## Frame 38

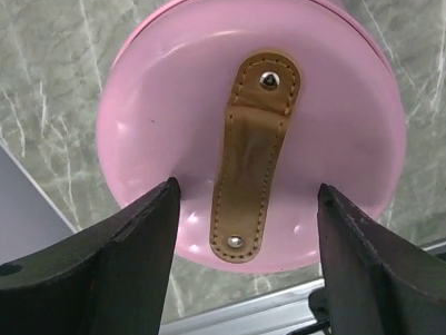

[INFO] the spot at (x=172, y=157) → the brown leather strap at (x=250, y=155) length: 27 millimeters
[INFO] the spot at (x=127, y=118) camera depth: 139 millimeters
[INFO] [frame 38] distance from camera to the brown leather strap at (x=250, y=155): 133 millimeters
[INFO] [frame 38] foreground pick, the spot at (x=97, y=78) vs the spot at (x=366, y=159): The spot at (x=366, y=159)
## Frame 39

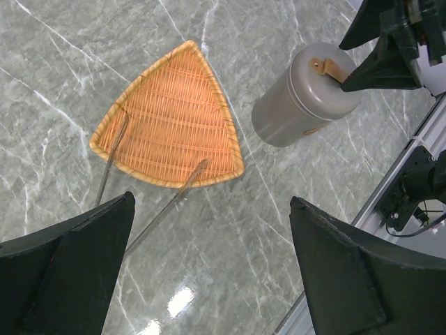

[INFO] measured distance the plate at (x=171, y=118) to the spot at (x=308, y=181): 272 millimeters
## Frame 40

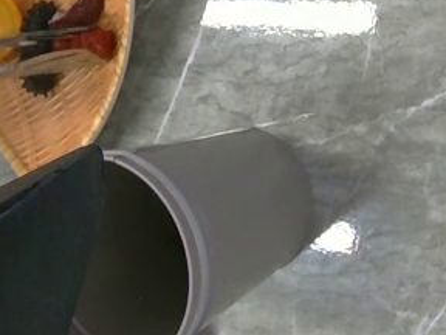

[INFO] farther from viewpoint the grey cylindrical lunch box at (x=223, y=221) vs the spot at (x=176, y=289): The spot at (x=176, y=289)
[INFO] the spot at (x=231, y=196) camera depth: 317 millimeters
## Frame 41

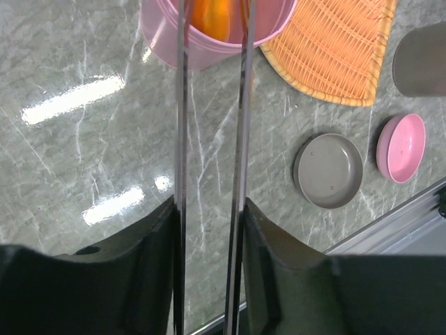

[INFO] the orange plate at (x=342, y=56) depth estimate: 378 millimeters
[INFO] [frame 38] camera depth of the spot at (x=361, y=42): 126 millimeters
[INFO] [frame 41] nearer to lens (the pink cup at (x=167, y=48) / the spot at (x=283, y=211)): The pink cup at (x=167, y=48)
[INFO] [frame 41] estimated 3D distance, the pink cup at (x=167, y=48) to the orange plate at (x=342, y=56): 250 millimeters
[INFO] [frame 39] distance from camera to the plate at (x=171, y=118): 455 millimeters
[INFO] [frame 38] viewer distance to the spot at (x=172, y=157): 144 millimeters
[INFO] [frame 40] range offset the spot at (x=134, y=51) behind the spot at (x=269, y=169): 98 millimeters
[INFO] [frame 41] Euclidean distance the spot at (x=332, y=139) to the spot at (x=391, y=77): 143 millimeters
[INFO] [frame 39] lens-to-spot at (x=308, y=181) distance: 509 millimeters
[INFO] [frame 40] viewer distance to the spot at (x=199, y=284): 277 millimeters
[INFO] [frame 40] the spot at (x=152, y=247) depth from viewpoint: 397 millimeters
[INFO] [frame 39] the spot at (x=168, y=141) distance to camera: 448 millimeters
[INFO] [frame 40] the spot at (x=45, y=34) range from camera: 460 millimeters
